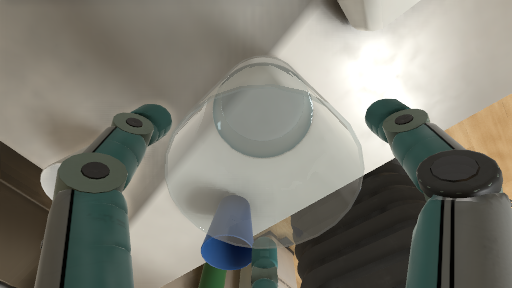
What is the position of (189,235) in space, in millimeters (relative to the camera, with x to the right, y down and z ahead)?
(-111, 153, 381)

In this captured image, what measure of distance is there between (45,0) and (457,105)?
1.499 feet

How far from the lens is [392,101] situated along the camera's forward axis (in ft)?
0.35

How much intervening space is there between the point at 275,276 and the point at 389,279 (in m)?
0.28

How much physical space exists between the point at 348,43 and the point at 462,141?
1.50 m

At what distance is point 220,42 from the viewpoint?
24.1 cm

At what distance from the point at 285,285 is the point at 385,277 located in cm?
128.0

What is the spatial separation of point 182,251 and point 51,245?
1.299 ft

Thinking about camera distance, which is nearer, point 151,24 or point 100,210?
point 100,210

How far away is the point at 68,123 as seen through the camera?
29.0cm

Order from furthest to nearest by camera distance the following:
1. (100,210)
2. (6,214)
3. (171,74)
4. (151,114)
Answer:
(6,214)
(171,74)
(151,114)
(100,210)

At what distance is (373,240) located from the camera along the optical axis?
38.1cm

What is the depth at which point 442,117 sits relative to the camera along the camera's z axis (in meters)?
0.27

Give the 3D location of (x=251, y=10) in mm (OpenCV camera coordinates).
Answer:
(-4, -133, 227)

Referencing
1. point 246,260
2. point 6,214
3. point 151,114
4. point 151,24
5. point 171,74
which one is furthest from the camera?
point 6,214

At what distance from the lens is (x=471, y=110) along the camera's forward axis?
26.9 cm

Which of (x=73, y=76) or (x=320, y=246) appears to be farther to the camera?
(x=320, y=246)

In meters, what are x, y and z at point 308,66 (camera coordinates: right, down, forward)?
(0.058, -0.085, 0.250)

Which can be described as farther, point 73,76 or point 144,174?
point 144,174

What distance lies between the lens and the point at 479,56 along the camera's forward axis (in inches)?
9.51

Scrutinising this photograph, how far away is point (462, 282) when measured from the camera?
0.04 metres

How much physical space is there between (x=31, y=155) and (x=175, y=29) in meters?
0.27

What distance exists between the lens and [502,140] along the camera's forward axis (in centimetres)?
128.3
